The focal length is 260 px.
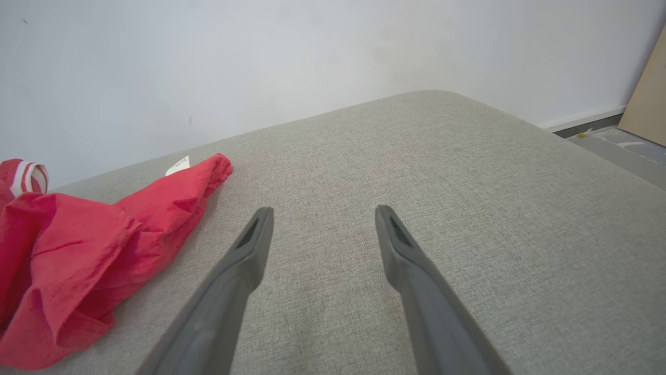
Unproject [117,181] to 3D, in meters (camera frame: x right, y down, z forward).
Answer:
(-0.292, -0.035, 0.334)

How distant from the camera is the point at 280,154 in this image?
304 millimetres

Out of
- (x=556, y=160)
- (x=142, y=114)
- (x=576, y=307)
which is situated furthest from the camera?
(x=142, y=114)

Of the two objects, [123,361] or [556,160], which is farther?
[556,160]

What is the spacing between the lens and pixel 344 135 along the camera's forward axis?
31.8 cm

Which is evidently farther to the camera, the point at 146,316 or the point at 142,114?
the point at 142,114

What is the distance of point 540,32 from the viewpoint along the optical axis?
1.872ft

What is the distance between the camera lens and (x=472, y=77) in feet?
1.989

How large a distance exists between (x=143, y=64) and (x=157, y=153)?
18.2cm

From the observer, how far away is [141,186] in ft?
0.995

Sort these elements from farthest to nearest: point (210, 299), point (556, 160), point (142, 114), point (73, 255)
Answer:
1. point (142, 114)
2. point (556, 160)
3. point (73, 255)
4. point (210, 299)

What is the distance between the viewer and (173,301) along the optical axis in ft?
0.564

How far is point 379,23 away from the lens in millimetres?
511

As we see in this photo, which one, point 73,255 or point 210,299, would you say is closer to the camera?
point 210,299

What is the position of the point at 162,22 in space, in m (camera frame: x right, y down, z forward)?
(-0.311, -0.334, 0.443)

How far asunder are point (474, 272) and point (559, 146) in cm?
18.1

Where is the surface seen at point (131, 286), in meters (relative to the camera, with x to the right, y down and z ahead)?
(-0.143, 0.056, 0.175)

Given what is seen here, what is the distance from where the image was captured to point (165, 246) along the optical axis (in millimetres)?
184

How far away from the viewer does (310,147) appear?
0.304 m

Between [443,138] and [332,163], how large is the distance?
4.92 inches

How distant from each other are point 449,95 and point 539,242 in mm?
330

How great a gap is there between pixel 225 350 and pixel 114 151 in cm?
68.3

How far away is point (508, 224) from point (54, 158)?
0.822 meters
